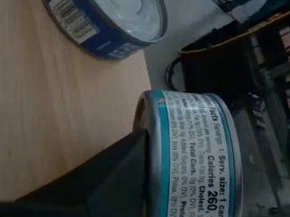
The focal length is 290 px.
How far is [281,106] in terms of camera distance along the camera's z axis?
2.407 m

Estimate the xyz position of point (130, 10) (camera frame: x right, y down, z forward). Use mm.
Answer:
(-9, -64, 187)

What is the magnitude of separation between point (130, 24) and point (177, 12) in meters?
2.684

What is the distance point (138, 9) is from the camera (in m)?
0.195

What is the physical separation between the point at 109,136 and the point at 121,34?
63 mm

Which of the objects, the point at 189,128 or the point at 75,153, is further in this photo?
the point at 75,153

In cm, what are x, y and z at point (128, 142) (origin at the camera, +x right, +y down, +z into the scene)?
(-0.5, 1.0, 9.2)

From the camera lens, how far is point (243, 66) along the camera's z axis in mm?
2032

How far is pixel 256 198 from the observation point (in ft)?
8.301

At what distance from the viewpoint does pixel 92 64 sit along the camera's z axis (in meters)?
0.192

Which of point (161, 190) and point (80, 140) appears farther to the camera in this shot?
point (80, 140)

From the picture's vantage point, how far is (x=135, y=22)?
0.614ft

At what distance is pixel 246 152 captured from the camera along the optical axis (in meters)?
2.601

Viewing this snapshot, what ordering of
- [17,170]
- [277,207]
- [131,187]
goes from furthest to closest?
[277,207] > [17,170] > [131,187]

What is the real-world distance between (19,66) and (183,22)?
2.721m

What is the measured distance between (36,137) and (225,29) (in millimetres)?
2350

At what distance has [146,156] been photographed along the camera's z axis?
0.102 meters

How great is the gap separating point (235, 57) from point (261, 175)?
1.255m

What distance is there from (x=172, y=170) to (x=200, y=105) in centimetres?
2.8

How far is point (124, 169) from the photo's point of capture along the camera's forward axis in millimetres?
81

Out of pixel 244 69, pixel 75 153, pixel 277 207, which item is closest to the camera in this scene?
pixel 75 153

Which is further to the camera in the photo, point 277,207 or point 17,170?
point 277,207

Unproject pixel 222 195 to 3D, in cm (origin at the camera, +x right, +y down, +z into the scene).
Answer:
(2.5, 2.8, 9.3)
